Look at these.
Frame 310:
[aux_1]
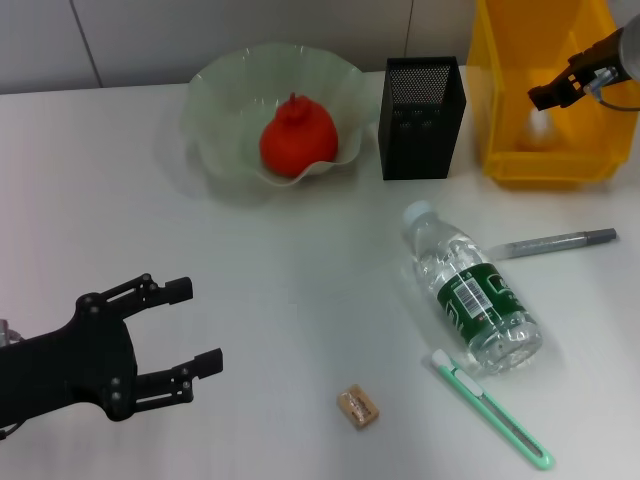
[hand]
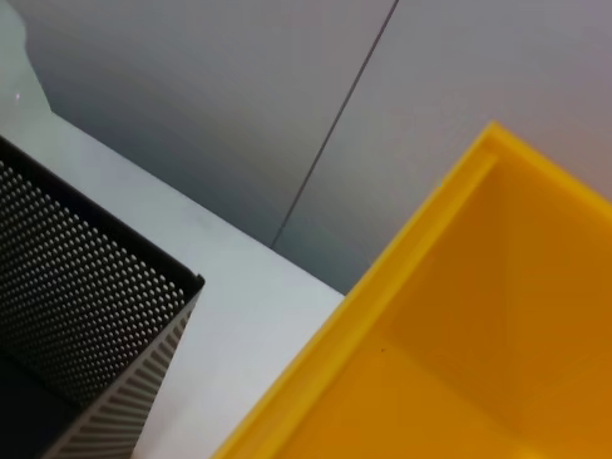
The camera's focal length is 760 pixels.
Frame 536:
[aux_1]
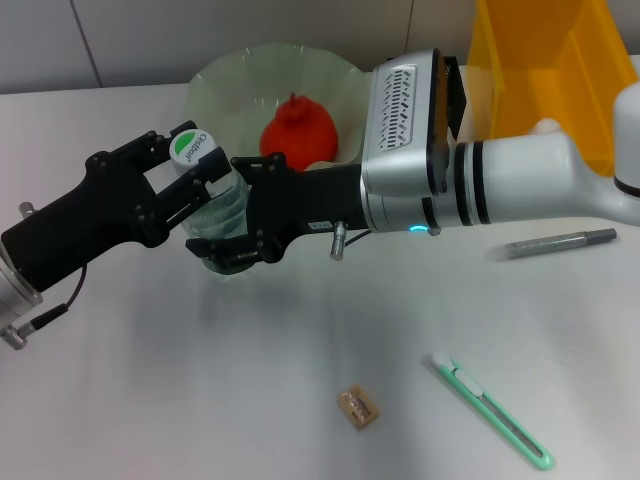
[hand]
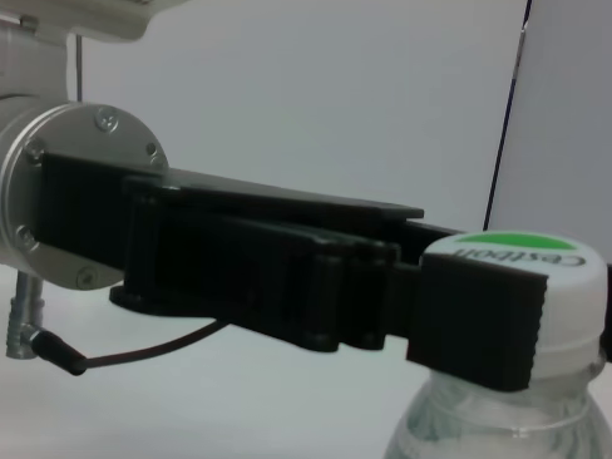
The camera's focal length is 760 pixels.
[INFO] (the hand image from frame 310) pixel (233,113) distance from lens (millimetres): 363
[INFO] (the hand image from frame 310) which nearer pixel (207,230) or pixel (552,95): pixel (552,95)
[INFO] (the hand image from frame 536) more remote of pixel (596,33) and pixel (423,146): pixel (423,146)
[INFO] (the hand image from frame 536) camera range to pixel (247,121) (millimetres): 685
